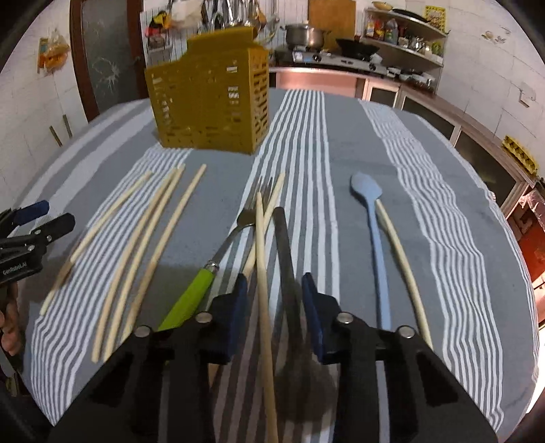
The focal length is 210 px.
**Question:** Is it the case that the surface at [196, 371] is closer to the camera than the surface at [352, 268]?
Options: No | Yes
**Answer:** Yes

**Question:** Is it the case that the surface at [236, 153] is closer to the camera than the chopstick at pixel [261, 259]?
Options: Yes | No
**Answer:** No

**Question:** Is it the case that the surface at [172, 113] is closer to the camera than the surface at [436, 298]?
Options: No | Yes
**Answer:** No

**Question:** Is it the case that the surface at [295, 350] is closer to the camera than the surface at [357, 295]?
Options: Yes | No
**Answer:** Yes

**Question:** If you stretched a string from the surface at [436, 298] straight to the chopstick at pixel [261, 259], how long would it be?
Options: 90 mm | 56 mm | 145 mm | 35 mm
**Answer:** 145 mm

